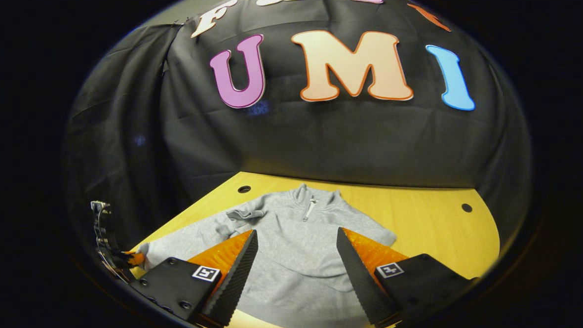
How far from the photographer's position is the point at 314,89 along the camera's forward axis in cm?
45.6

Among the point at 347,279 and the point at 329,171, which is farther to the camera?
the point at 329,171

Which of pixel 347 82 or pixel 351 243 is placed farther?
pixel 347 82

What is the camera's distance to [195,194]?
0.830 meters

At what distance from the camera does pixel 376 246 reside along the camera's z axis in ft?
0.314

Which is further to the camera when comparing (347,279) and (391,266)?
(347,279)

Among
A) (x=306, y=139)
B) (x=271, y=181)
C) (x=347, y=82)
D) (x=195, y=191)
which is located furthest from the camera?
(x=195, y=191)

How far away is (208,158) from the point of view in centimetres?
70.1

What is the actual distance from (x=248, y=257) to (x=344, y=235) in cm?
8.7

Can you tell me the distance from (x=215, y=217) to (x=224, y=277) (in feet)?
1.397

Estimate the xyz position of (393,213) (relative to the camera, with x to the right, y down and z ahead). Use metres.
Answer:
(0.298, 0.165, 0.375)

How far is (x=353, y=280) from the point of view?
0.078m

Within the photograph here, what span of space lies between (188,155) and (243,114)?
391 millimetres

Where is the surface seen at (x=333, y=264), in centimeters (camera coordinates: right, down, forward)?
(7.5, 20.8, 22.7)

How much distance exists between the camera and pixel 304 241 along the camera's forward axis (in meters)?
0.299

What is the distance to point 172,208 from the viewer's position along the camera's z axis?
76.5 cm

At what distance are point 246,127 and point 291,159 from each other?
23.6 cm

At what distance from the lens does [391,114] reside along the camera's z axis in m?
0.414

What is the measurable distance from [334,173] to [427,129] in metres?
0.401

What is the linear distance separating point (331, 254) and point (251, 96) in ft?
1.949

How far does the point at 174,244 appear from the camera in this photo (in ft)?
1.029

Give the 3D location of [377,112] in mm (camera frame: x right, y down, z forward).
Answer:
(274, -189, 427)

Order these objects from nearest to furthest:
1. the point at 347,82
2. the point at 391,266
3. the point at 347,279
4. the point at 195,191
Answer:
the point at 391,266
the point at 347,279
the point at 347,82
the point at 195,191
